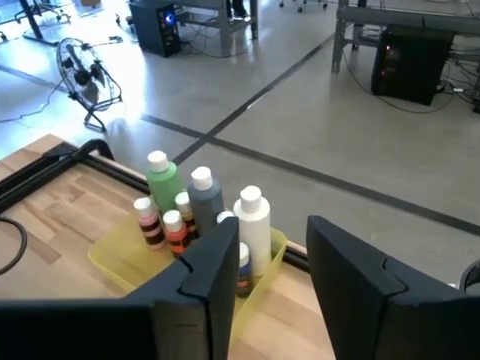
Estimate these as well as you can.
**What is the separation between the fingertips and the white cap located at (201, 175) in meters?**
0.356 meters.

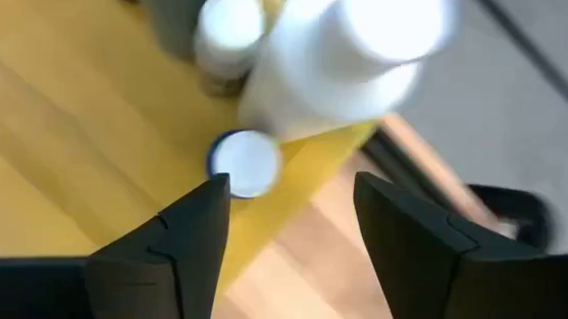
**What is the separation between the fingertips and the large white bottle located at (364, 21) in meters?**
0.055 meters.

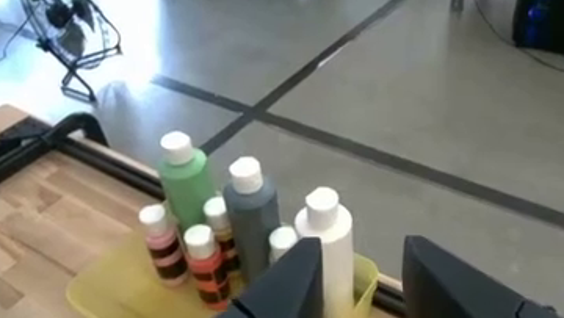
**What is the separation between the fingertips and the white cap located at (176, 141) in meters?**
0.415 meters.

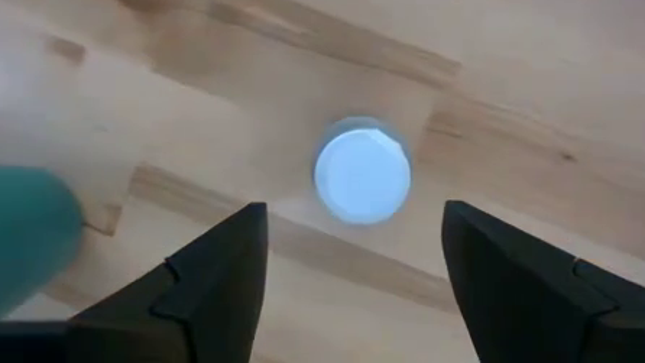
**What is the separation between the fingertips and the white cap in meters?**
0.024 meters.

